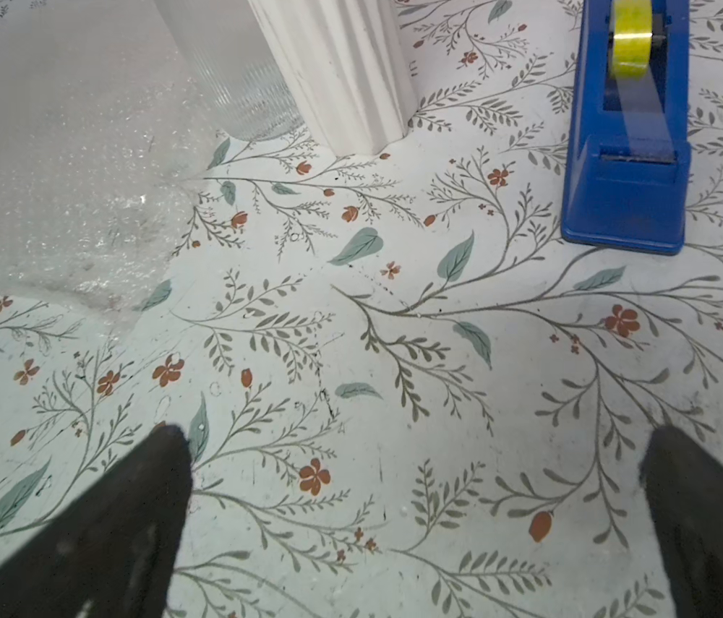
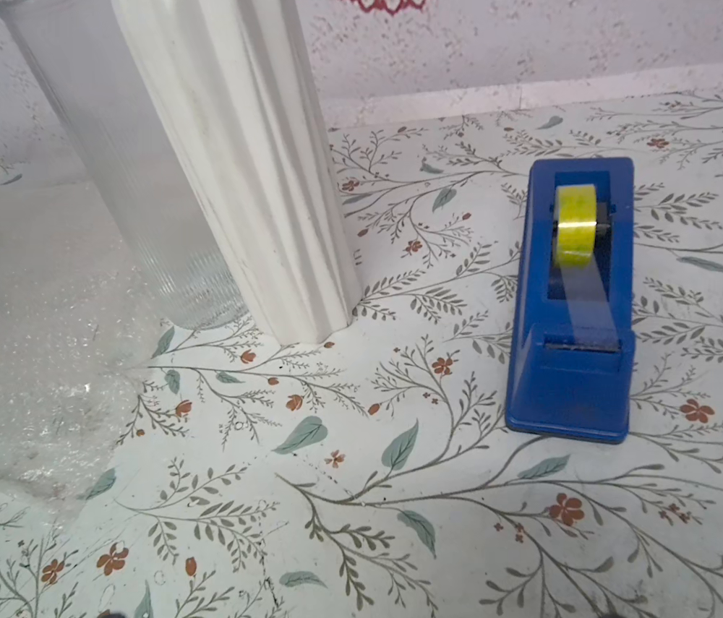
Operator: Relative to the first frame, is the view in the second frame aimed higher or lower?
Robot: higher
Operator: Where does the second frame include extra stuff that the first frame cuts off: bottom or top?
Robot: top
